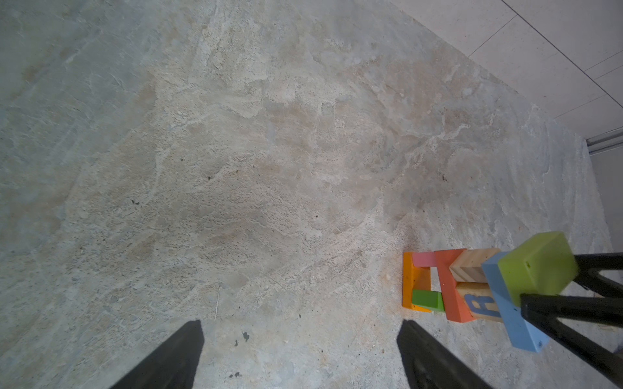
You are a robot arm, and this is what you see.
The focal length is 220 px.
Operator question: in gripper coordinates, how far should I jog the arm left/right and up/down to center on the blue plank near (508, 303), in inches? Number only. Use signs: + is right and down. (6.1, 1.7)
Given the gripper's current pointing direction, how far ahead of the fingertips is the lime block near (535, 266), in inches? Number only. 1.7
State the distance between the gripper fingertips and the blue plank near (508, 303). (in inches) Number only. 6.6
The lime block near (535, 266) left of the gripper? no
